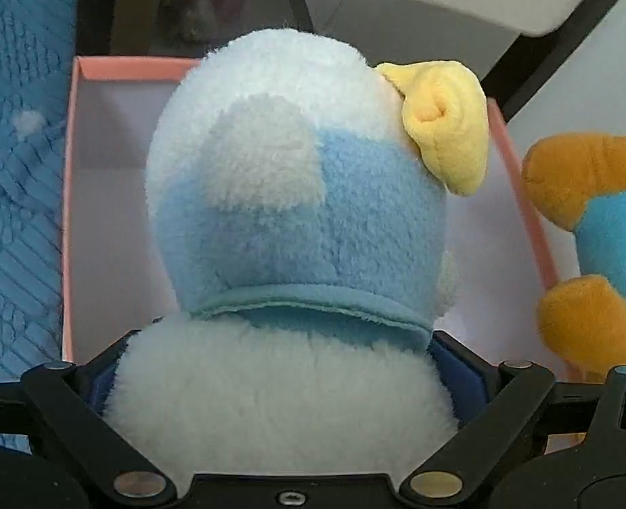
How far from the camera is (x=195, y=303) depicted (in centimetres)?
11.6

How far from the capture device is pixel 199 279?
0.12 meters

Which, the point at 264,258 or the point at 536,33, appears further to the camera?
the point at 536,33

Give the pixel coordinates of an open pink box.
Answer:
(77, 223)

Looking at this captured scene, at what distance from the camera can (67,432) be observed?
7.2 cm

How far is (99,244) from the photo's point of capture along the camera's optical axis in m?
0.31

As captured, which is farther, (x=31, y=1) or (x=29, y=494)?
(x=31, y=1)

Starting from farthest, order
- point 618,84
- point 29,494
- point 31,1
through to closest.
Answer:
point 618,84, point 31,1, point 29,494

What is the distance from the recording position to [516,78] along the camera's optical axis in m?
0.40

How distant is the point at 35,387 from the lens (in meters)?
0.08

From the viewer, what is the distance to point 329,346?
0.370 feet

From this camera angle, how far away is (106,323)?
29.7 centimetres

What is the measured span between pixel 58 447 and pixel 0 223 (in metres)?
0.33

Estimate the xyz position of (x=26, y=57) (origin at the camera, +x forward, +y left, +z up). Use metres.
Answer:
(0.313, 0.213, 0.144)

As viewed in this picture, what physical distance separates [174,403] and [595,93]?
40.1 centimetres

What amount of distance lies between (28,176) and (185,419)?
0.33 m

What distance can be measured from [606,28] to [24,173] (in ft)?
1.58

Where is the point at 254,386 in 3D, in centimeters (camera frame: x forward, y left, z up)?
(10.5, 1.2, -2.8)
